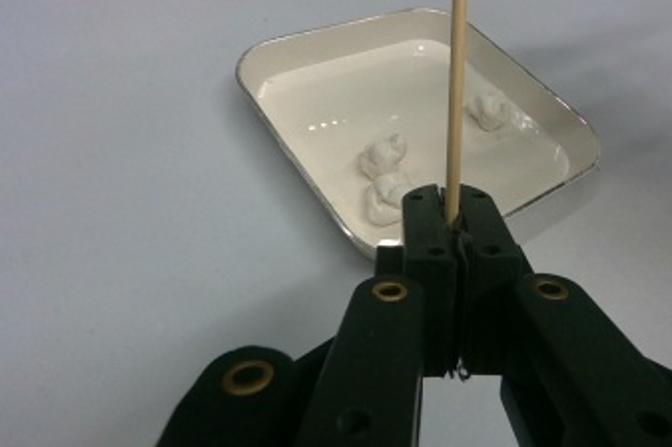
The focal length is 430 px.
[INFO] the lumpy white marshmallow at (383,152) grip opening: 0.015 m
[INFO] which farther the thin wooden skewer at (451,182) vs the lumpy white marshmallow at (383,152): The lumpy white marshmallow
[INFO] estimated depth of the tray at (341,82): 0.244 m
